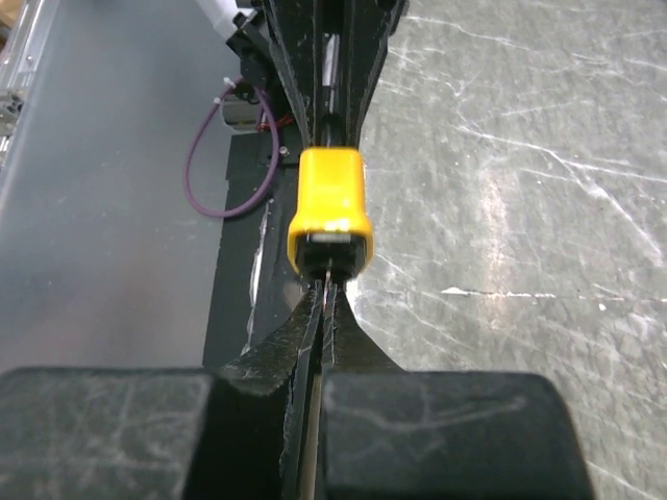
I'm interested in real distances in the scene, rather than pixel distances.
(1) How far is the spot at (219,458) from the spot at (274,167)?
Solution: 474mm
(2) What is the distance between the camera and the spot at (505,385)?
Solution: 33mm
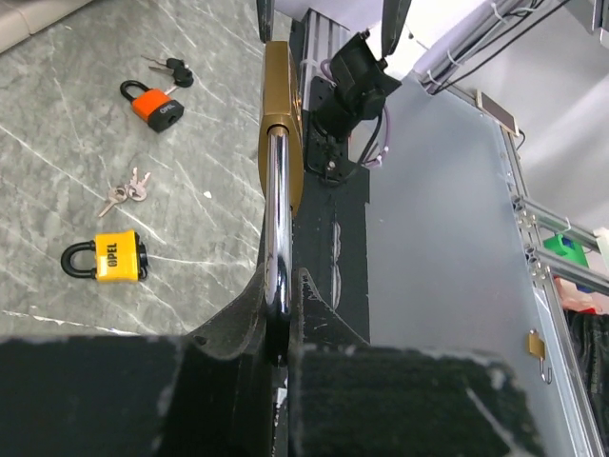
(3) How far is the spot at (391,23) from the spot at (302,28)?
Solution: 602mm
(4) What is the distance between the camera and the spot at (391,23)?
Solution: 161mm
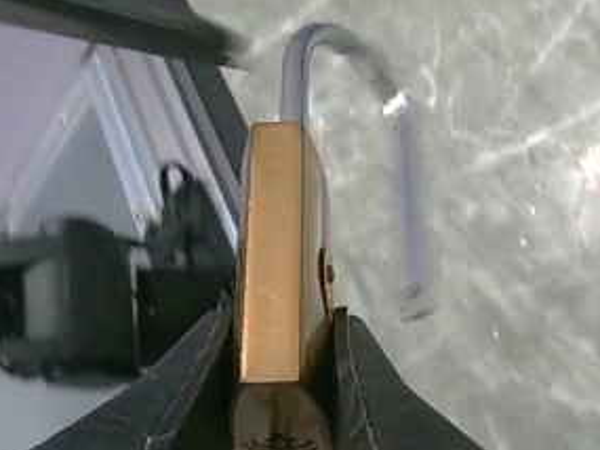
(5) How far is the spot at (476,247) from the spot at (331,57)?
Solution: 158mm
(6) What is the distance between the camera and the spot at (213,80)?
Solution: 577mm
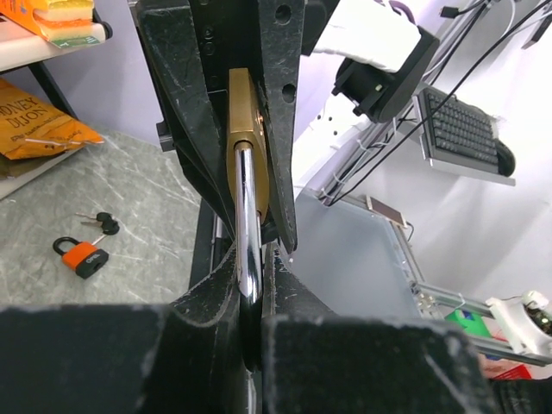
(7) How far is the spot at (157,185) from the spot at (23,181)?
Solution: 215mm
(8) What is the distance between the camera and the spot at (276,234)?
Solution: 173mm
